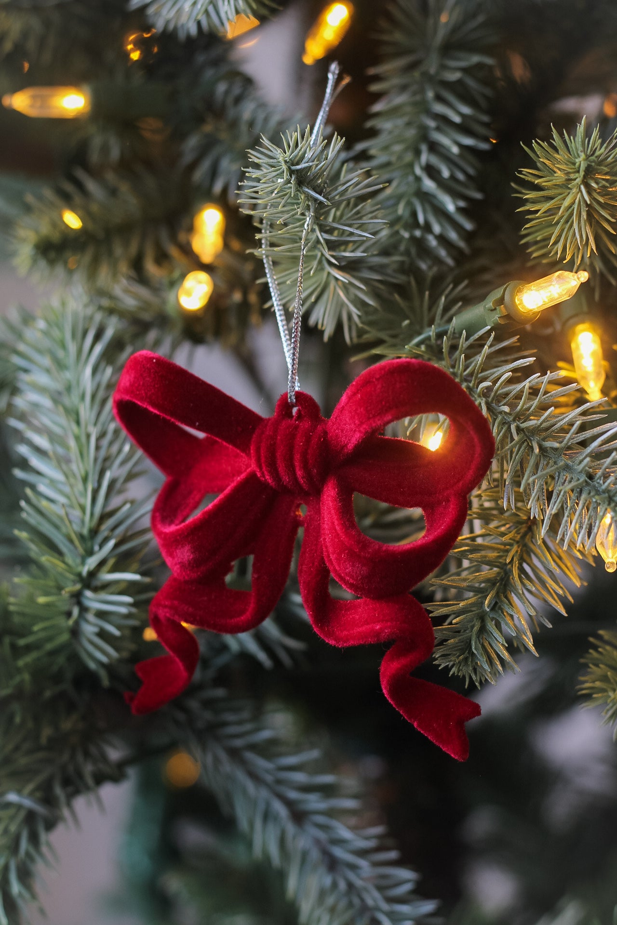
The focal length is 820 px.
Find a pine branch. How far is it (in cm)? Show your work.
Pixel: (75, 497)
Edge pixels: (67, 303), (75, 670)
Apparent span = √((75 - 67)² + (670 - 303)²) = 367 px
Actual span ≈ 11.9 cm
Distance = focal length × actual span / apparent span = 820 × 11.9 / 367 = 26.6 cm
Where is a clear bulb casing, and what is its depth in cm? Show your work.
Pixel: (588, 359)
Edge pixels: (582, 322), (595, 400)
Apparent span = √((595 - 582)² + (400 - 322)²) = 79 px
Actual span ≈ 2.1 cm
Distance = focal length × actual span / apparent span = 820 × 2.1 / 79 = 21.8 cm
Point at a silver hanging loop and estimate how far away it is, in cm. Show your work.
Pixel: (303, 244)
Edge pixels: (289, 403), (334, 61)
Apparent span = √((334 - 289)² + (403 - 61)²) = 345 px
Actual span ≈ 9.0 cm
Distance = focal length × actual span / apparent span = 820 × 9.0 / 345 = 21.4 cm
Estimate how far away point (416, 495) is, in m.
0.196
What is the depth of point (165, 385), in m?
0.205
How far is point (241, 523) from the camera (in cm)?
21.1
